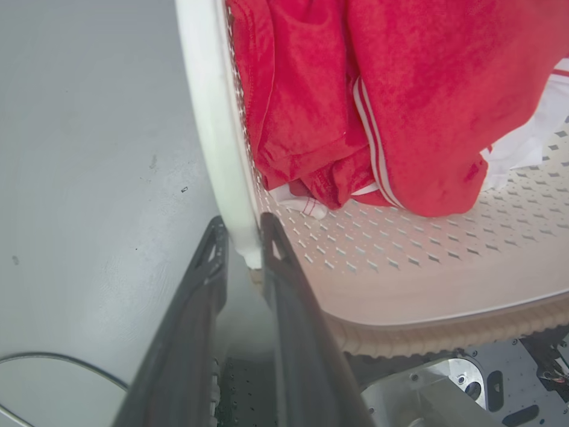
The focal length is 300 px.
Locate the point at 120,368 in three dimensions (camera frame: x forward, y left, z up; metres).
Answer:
(0.443, 0.258, -0.247)

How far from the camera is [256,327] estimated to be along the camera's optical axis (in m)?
0.470

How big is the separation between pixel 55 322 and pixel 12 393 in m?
0.149

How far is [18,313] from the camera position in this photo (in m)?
0.399

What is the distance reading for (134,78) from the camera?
0.371 metres

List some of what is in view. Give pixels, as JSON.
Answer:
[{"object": "basket", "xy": [470, 256]}]

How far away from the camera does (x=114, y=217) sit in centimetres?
40.8

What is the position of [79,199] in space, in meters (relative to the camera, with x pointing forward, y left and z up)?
(0.388, 0.291, 0.020)

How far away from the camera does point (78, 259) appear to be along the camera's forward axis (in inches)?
16.06

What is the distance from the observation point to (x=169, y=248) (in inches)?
17.01

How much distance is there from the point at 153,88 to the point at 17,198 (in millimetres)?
248

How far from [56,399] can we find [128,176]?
0.382 metres

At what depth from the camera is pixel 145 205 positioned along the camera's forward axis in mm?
413

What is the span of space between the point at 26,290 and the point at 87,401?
205 millimetres

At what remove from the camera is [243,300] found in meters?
0.459
